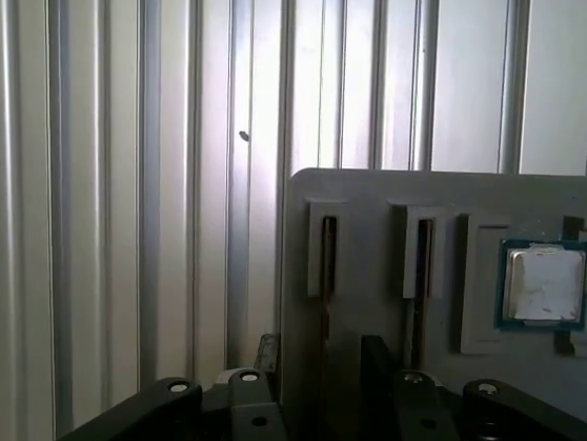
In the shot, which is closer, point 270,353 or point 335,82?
point 270,353

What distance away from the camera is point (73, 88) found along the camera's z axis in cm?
18.1

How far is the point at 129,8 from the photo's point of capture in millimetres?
180

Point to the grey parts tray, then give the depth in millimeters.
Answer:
[376,193], 175 millimeters

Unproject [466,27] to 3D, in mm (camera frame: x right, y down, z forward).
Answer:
(74, -83, 180)

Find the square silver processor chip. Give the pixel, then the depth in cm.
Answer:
[545,284], 16.5 cm

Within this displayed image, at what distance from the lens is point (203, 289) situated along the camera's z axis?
18.5 cm

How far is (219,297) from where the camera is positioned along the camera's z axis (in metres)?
0.18

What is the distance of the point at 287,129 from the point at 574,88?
0.13m

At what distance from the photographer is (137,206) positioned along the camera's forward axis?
18.3 cm

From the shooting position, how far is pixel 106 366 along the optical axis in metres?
0.19

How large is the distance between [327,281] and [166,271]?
0.242 ft

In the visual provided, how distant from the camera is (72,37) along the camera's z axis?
0.18 m

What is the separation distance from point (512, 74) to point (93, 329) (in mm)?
218

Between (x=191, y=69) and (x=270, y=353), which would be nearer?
(x=270, y=353)

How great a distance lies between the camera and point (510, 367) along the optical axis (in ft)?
0.58

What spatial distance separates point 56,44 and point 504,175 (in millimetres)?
201

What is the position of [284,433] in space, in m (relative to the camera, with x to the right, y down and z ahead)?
(-0.002, 0.043, 0.081)

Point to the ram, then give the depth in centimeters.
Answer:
[327,276], 16.0 centimeters
